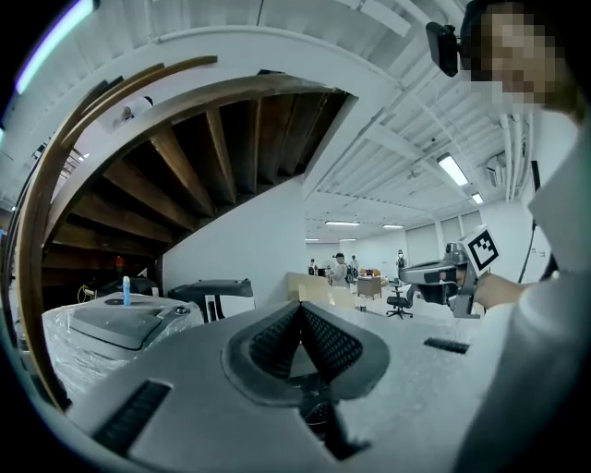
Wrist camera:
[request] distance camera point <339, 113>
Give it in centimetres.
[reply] 96.7cm
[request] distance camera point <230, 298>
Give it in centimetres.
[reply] 94.5cm
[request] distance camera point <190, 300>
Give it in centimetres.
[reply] 81.6cm
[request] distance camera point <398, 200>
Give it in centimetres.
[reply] 295.2cm
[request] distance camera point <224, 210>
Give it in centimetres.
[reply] 145.5cm
